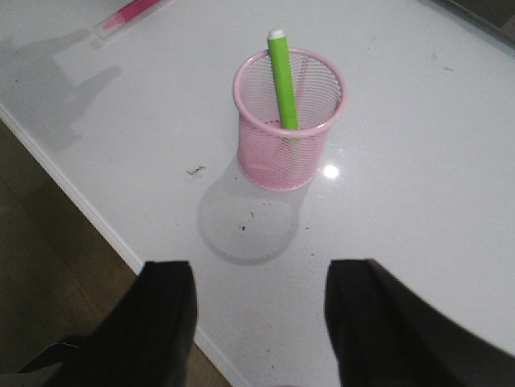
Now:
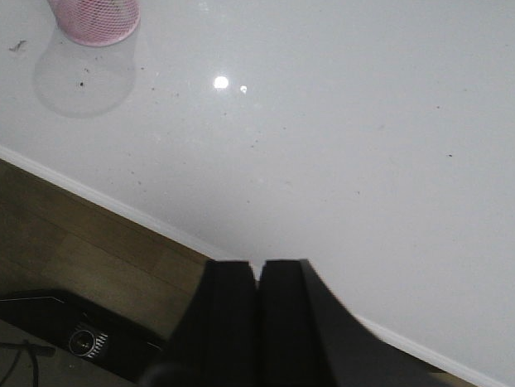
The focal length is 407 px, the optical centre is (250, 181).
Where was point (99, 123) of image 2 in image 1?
[249, 276]
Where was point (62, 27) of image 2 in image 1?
[241, 165]
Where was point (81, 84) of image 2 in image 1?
[243, 227]
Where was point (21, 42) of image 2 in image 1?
[200, 168]
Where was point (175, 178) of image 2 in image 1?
[312, 370]
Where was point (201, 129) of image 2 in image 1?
hidden
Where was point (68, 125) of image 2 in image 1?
[218, 268]
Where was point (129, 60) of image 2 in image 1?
[295, 213]
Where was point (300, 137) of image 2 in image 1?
hidden
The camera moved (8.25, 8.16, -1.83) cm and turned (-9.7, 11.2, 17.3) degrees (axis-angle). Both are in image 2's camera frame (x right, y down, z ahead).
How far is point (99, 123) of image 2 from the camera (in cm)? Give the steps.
In image 1: (249, 276)
Lens distortion: small
With the camera's turn undone = (249, 276) rotated by (9.7, -11.2, -17.3) degrees = (188, 215)
Disparity in y = 215 - 123 = 92 px
Pixels from centre = 215 - 181 = 34 px
Depth = (focal length * move down - pixels from centre * move ahead) / disparity = (407 * 8.16 - 34 * (-1.83)) / 92 = (3321.12 - (-62.22)) / 92 = 3383.34 / 92 = 36.8 cm
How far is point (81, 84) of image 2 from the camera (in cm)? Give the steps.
In image 1: (243, 227)
Lens distortion: small
With the camera's turn undone = (243, 227) rotated by (9.7, -11.2, -17.3) degrees = (167, 171)
Disparity in y = 171 - 84 = 87 px
Pixels from centre = 171 - 181 = -10 px
Depth = (focal length * move down - pixels from centre * move ahead) / disparity = (407 * 8.16 - (-10) * (-1.83)) / 87 = (3321.12 - 18.3) / 87 = 3302.82 / 87 = 38.0 cm
